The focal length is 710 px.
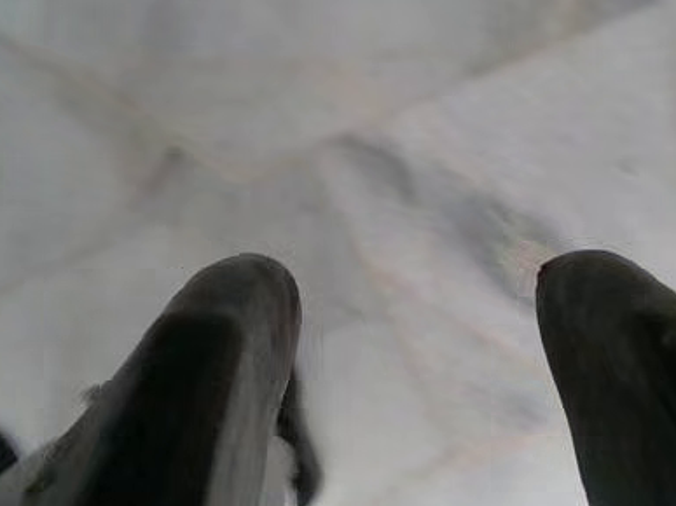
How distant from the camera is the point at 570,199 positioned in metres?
0.645

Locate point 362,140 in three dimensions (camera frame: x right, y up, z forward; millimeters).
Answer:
(22, 104, 645)

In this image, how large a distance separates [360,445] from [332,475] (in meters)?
0.039

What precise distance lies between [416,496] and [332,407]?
0.117 meters

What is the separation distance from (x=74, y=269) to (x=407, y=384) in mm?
327

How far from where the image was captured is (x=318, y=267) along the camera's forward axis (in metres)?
0.654

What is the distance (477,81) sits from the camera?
639mm

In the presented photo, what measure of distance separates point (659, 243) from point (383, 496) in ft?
1.162

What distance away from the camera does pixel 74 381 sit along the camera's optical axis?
66.5cm

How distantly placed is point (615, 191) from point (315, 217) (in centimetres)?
28.3

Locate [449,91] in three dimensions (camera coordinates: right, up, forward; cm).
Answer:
(10.3, 14.9, 64.0)

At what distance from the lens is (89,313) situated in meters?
0.661

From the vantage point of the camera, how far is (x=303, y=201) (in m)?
0.650

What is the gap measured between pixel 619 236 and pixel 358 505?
1.158ft

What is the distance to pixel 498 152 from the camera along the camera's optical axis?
2.111ft

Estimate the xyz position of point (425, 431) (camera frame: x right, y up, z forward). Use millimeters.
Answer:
(82, -169, 661)

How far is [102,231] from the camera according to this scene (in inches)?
25.90

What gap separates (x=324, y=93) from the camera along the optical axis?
2.109ft
